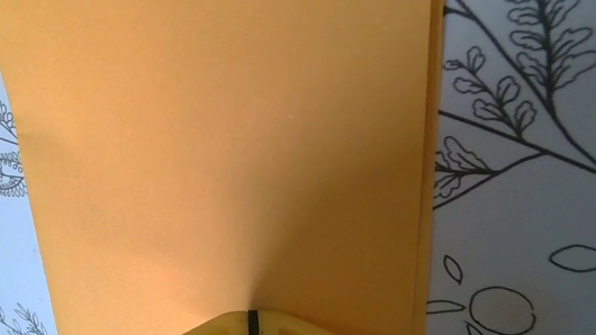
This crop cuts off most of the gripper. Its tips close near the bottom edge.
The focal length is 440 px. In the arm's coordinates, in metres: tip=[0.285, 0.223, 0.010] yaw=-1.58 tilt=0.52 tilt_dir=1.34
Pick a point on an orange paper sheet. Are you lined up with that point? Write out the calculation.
Orange paper sheet: at (216, 60)
Going straight down, the gripper lands at: (256, 329)
Gap right in the image ~ -0.006 m
Gap up in the image ~ 0.056 m
Image right, in the arm's axes = (cos(yaw), sin(yaw)) = (cos(-1.58), sin(-1.58)) = (-0.009, -1.000)
Image up, in the arm's axes = (-sin(yaw), cos(yaw)) = (1.000, -0.009)
Move = gap right * image right + gap up * image up = -0.006 * (-0.009, -1.000) + 0.056 * (1.000, -0.009) = (0.056, 0.005) m
New position = tip + move = (0.285, 0.223) + (0.056, 0.005) = (0.341, 0.228) m
Length of the move = sqrt(0.056**2 + 0.005**2) = 0.056 m
Lined up (within 0.02 m)? 0.056 >= 0.02, so no
